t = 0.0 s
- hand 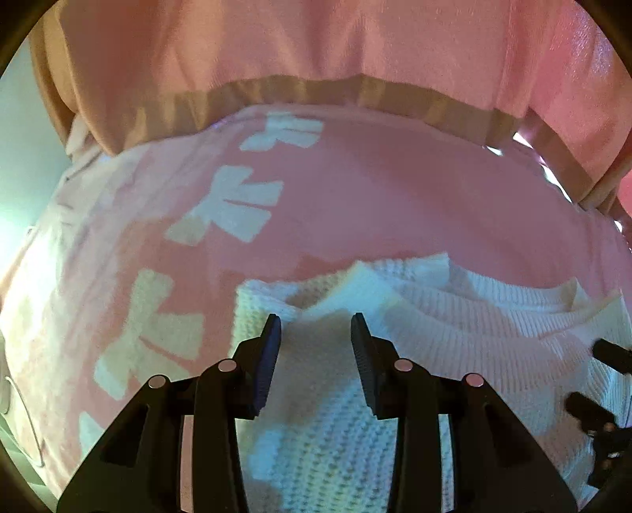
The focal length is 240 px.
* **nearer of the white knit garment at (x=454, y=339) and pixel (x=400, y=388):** pixel (x=400, y=388)
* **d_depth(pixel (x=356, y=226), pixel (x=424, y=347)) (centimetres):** 6.5
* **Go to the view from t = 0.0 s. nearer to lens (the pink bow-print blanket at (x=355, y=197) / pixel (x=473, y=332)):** pixel (x=473, y=332)
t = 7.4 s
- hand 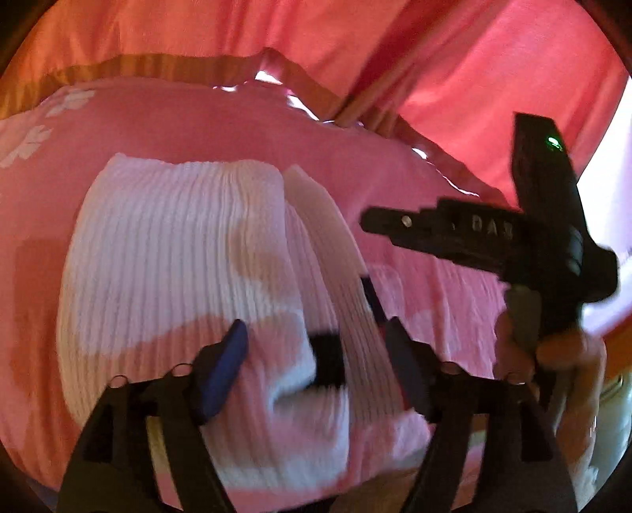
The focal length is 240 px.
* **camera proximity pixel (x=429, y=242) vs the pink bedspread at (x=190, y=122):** pixel (x=429, y=242)
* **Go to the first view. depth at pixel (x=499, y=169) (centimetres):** 26.6
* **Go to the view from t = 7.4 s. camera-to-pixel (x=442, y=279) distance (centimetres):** 34.2
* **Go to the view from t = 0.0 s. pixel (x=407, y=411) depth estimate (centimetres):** 5.7
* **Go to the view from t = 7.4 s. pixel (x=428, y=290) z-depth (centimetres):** 31.4
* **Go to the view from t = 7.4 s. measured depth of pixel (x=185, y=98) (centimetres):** 31.6
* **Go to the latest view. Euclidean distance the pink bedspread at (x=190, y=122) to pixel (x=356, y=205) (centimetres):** 28.2
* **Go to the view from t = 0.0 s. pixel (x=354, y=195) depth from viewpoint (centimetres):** 21.9
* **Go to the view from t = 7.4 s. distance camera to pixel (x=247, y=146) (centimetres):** 31.0
